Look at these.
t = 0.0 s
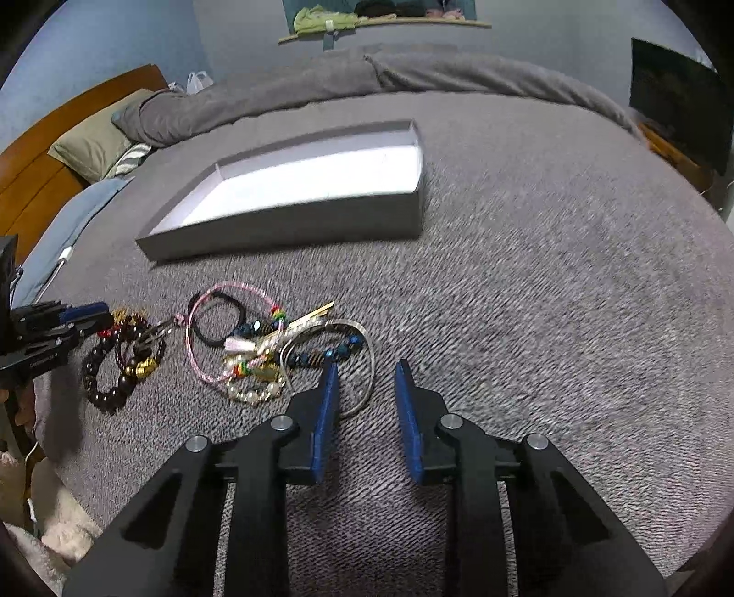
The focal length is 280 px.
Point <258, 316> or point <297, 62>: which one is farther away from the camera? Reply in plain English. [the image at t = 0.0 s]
That's point <297, 62>.

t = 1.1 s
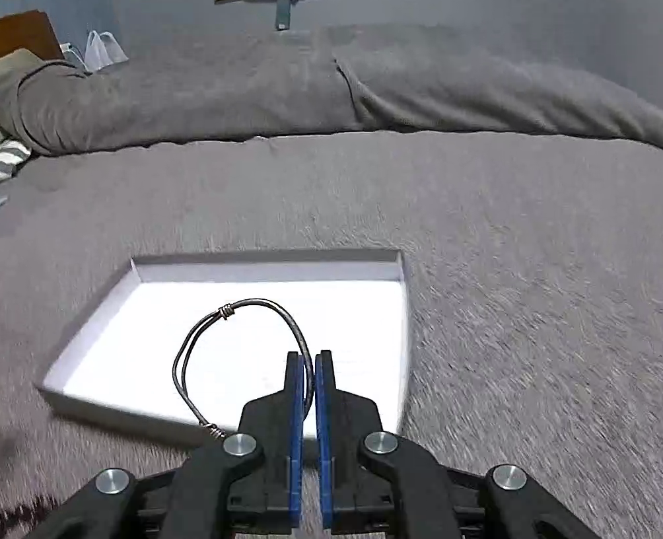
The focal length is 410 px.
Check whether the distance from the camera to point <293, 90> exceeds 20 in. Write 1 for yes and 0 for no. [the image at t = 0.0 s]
1

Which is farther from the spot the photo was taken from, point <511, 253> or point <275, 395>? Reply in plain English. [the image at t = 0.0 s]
Point <511, 253> is the more distant one.

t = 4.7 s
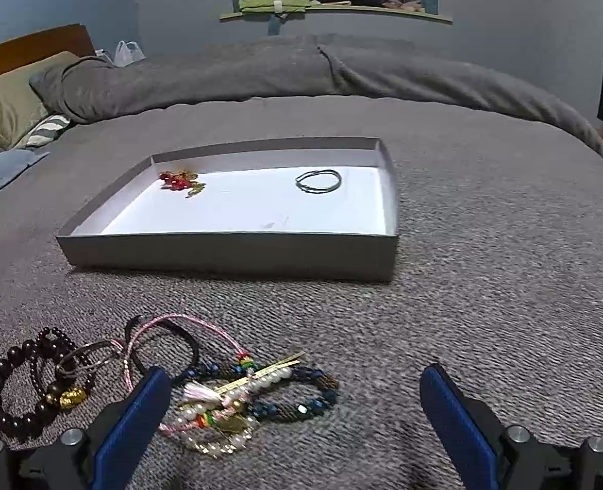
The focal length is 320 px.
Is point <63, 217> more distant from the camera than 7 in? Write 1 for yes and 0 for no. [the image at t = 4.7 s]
1

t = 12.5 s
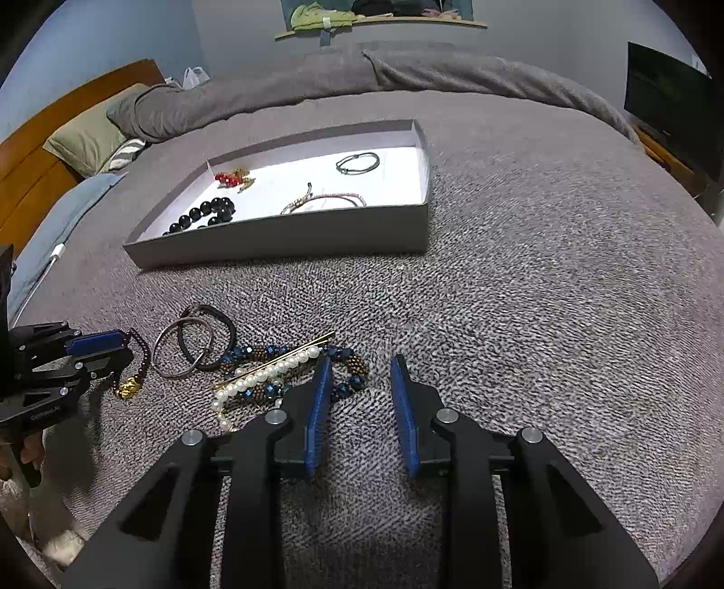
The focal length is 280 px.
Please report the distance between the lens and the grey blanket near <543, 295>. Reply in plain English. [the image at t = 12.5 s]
Approximately 5.3 in.

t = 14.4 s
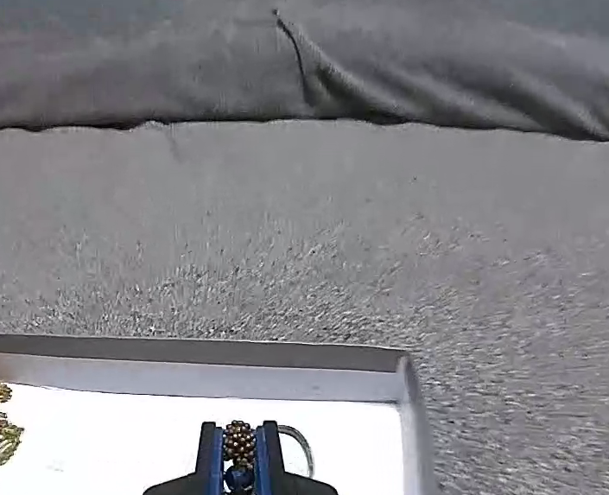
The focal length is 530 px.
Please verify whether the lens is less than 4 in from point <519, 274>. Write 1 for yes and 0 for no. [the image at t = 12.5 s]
0

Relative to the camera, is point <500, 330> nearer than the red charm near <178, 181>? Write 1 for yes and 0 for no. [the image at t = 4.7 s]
1

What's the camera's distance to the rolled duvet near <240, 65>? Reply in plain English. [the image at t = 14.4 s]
25.2 in from the camera.

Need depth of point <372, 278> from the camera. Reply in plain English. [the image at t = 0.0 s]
6.6 in or so.

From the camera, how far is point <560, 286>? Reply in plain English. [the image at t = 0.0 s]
Estimated at 5.5 in.

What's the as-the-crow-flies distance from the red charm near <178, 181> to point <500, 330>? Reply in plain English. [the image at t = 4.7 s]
It comes to 14.1 in.

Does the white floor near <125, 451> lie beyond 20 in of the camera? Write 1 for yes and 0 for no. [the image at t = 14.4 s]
0

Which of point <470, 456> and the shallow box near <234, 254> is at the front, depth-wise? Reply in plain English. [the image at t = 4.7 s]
Point <470, 456> is closest.

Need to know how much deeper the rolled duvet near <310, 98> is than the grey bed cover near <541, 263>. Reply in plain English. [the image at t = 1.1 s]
Looks like 14.5 in.

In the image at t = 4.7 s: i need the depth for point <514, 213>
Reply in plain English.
Looks like 10.4 in.

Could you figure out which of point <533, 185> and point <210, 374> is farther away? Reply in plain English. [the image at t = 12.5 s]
My answer is point <533, 185>.

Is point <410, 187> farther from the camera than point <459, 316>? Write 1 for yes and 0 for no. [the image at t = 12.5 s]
1

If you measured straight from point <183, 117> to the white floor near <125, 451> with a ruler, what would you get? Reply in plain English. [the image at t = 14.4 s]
roughly 19.4 in

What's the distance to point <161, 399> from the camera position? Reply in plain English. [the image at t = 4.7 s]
Depth: 3.7 in.

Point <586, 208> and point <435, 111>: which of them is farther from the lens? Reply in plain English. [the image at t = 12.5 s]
The more distant is point <435, 111>.

